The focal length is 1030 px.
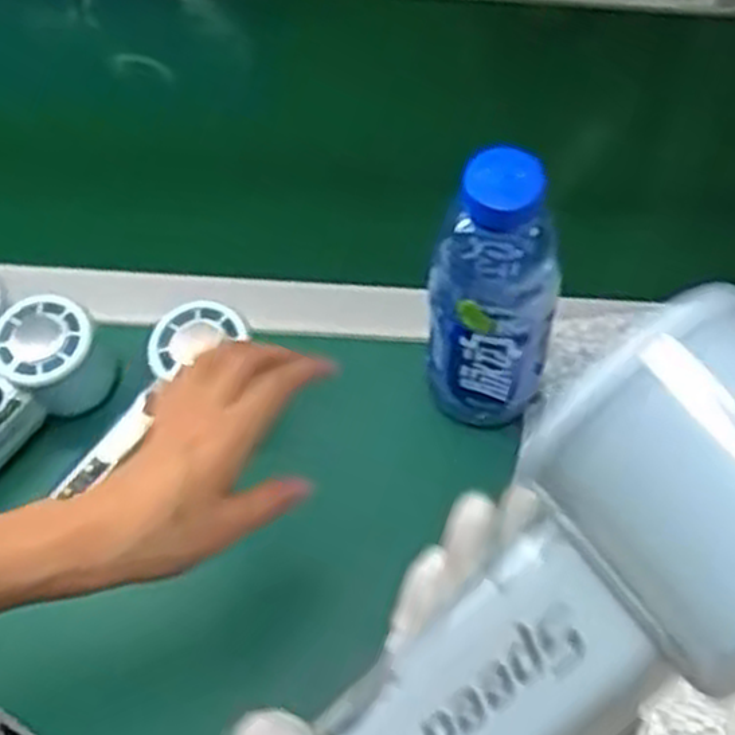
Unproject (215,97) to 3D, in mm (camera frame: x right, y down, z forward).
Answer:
(-122, -223, 853)

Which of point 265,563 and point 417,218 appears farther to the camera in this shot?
point 417,218

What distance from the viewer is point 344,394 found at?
677mm

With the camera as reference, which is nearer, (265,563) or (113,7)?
(265,563)

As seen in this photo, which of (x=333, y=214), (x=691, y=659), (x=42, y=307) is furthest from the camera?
(x=333, y=214)

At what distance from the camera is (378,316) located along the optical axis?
0.693 meters

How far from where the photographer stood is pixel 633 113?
0.857 m

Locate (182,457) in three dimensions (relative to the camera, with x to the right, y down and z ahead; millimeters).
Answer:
(-80, 38, 473)

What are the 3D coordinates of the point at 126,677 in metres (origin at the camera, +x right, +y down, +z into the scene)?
(-0.127, 0.166, 0.597)

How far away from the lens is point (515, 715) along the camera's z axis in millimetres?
209

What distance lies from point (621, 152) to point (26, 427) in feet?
1.721

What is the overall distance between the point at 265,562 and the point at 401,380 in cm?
13.9

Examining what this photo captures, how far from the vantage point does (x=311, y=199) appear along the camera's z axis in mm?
844

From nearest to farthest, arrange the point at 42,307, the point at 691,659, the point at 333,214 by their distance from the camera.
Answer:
the point at 691,659, the point at 42,307, the point at 333,214

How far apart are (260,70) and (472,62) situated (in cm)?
17.9

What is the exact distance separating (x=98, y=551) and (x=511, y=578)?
0.917ft

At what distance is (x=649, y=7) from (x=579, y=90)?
3.55 inches

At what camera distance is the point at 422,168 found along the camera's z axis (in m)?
0.862

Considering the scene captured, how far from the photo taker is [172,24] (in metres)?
0.860

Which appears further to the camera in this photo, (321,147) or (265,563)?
(321,147)

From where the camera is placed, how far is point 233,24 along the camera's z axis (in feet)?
2.825

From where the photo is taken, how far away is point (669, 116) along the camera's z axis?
33.37 inches
